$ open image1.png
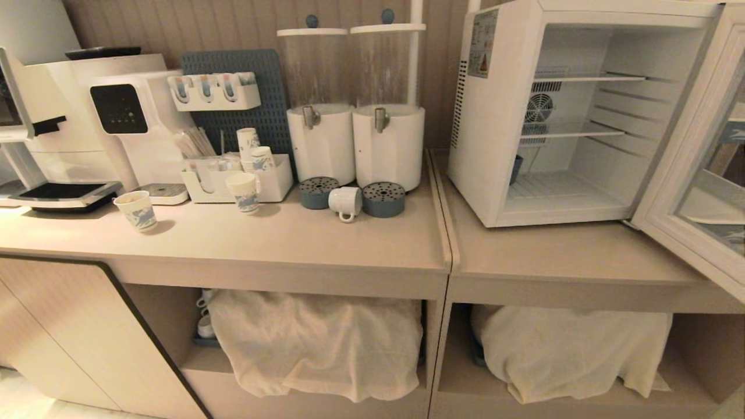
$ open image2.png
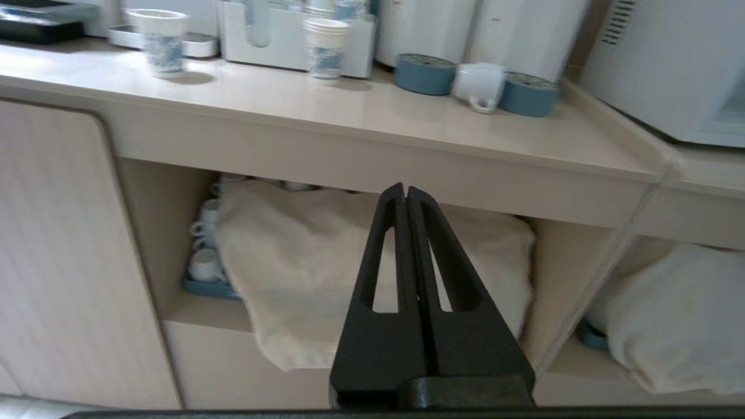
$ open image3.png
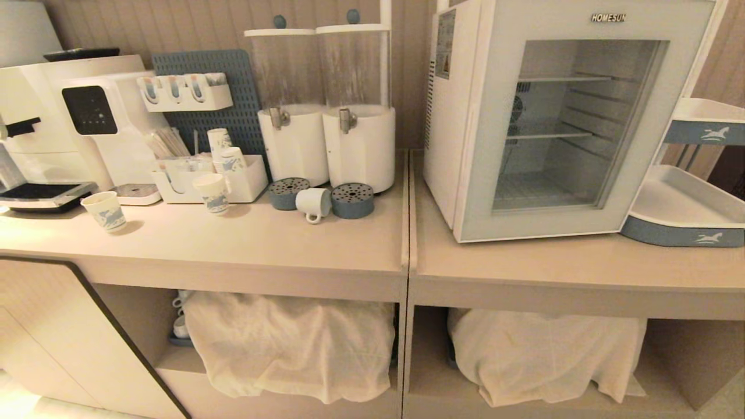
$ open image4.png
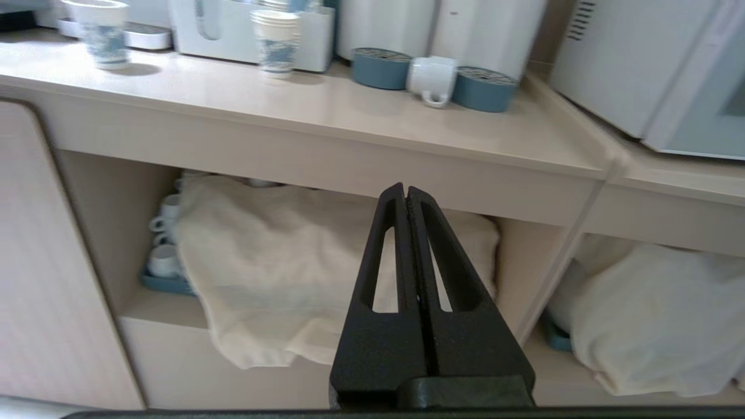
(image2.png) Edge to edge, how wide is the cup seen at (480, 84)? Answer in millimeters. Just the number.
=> 84
